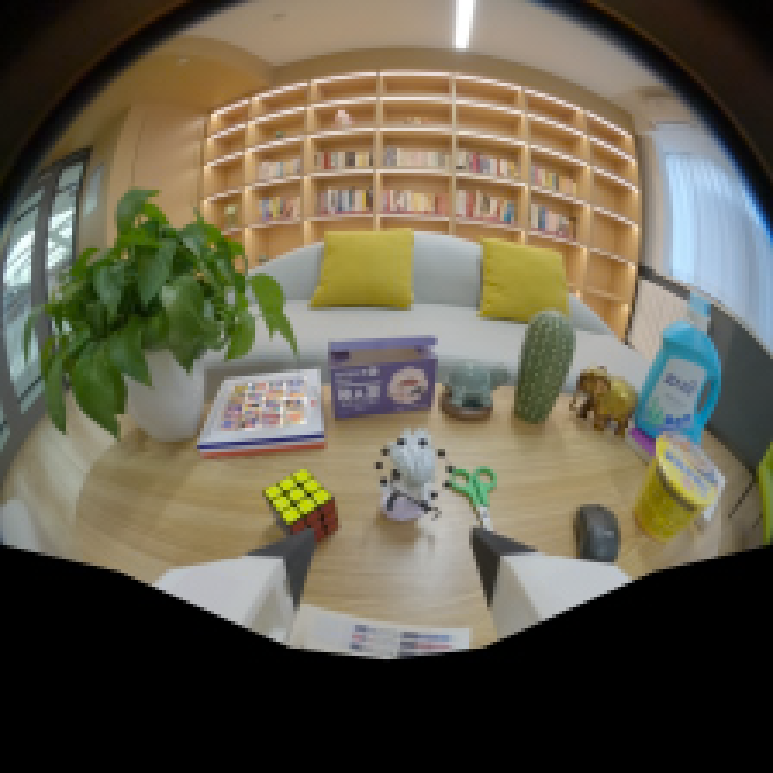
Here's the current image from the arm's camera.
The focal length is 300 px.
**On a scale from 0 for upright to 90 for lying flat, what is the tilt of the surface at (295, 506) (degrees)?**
87°.

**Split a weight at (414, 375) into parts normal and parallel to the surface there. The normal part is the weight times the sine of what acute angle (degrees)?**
2°.

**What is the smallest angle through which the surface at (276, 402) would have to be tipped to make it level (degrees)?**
2°.

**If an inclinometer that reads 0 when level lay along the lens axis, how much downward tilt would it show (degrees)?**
31°.

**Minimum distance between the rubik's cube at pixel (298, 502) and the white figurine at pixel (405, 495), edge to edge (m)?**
0.05 meters.

